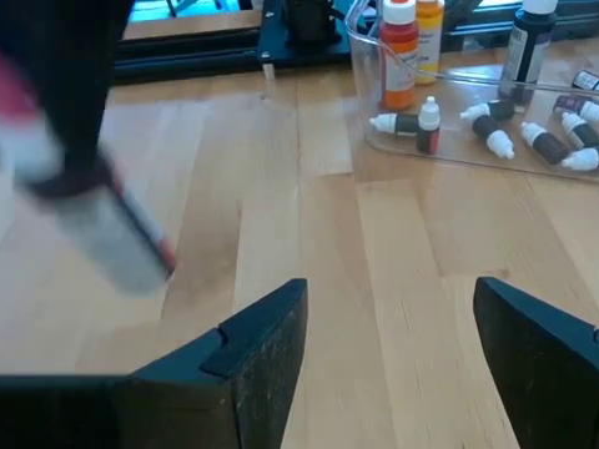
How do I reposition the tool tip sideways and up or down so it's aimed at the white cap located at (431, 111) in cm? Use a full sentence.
Relative to where the gripper currently aims, the white cap located at (431, 111) lies 4.7 cm right and 3.3 cm up.
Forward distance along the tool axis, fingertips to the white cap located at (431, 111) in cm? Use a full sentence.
To be level with the white cap located at (431, 111), the gripper must still advance 23.9 cm.
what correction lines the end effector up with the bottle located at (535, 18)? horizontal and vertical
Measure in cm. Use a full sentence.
Aiming the tool tip at the bottle located at (535, 18) without moving forward requires 13.4 cm right and 10.6 cm up.
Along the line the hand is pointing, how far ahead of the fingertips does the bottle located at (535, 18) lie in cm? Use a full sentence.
The forward distance from the fingertips along the gripper's pointing direction to the bottle located at (535, 18) is 27.1 cm.
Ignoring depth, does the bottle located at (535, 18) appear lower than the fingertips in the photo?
No.
